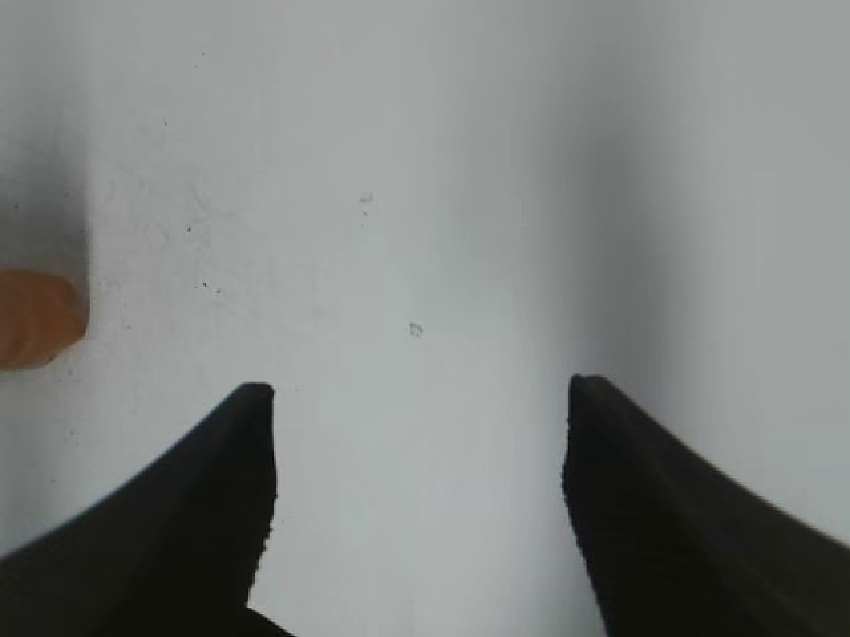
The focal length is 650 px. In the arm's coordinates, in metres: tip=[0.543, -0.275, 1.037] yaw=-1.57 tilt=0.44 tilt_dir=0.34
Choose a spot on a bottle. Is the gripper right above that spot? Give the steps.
Bottle: at (43, 312)
Spot straight below the gripper: (481, 331)
Gap right in the image ≈ -0.244 m
Gap up in the image ≈ 0.012 m
Image right, in the arm's axes = (cos(yaw), sin(yaw)) = (cos(-1.57), sin(-1.57)) = (0.001, -1.000)
Image up, in the arm's axes = (-sin(yaw), cos(yaw)) = (1.000, 0.001)
Move = gap right × image right + gap up × image up = -0.244 × (0.001, -1.000) + 0.012 × (1.000, 0.001) = (0.012, 0.244) m
Target = tip + move = (0.543, -0.275) + (0.012, 0.244) = (0.555, -0.031) m
Distance to move = √(0.012² + 0.244²) = 0.244 m
Lined up (within 0.02 m)? 0.244 ≥ 0.02, so no
